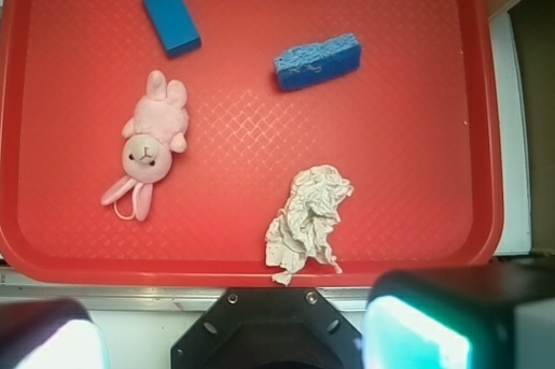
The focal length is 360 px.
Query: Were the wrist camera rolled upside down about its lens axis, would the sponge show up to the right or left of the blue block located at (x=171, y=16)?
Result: Left.
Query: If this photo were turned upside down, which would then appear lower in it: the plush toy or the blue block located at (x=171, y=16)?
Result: The blue block.
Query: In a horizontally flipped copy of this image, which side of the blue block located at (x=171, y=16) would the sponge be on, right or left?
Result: Left.
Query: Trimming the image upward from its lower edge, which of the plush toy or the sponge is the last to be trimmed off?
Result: The sponge.
